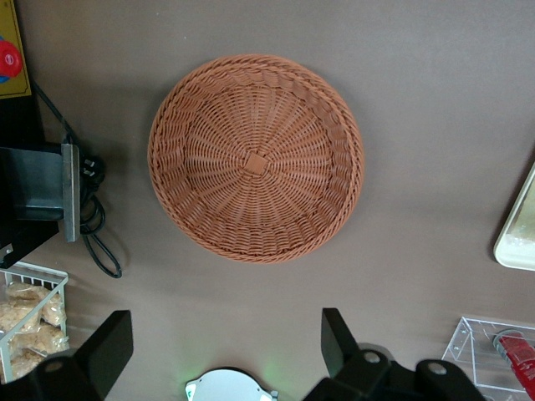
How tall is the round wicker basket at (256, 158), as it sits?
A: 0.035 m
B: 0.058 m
B
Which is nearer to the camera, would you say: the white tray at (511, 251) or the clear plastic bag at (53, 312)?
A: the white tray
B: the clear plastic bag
A
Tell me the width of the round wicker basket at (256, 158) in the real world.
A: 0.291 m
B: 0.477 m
A
